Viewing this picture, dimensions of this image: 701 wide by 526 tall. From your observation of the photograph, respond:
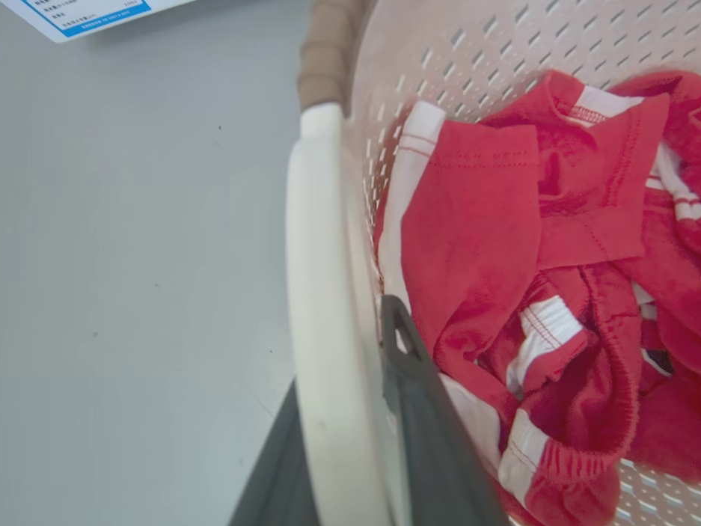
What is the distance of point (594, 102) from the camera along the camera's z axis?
16.6cm

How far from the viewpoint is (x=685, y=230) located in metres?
0.161

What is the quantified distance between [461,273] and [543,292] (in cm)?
4.1

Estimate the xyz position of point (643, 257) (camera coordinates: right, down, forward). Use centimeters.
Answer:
(13.9, -0.3, 16.2)

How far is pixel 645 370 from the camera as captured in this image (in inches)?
6.59

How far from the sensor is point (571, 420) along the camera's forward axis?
15.4cm

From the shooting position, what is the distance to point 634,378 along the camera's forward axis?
15.3 centimetres

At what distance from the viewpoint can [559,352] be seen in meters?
0.160

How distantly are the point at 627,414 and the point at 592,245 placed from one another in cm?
7.7

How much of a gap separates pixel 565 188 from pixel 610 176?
0.022 meters

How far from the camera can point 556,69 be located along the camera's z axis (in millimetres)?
164

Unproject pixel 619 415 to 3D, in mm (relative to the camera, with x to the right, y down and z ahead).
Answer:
(119, 68, 148)

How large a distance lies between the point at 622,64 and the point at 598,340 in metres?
0.129

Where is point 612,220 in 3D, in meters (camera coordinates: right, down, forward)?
(0.121, -0.020, 0.161)

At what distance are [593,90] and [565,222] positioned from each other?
2.50 inches

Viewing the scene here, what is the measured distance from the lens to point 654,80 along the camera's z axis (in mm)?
163

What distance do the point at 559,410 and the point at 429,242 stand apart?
0.330 feet

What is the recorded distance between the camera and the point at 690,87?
0.523ft
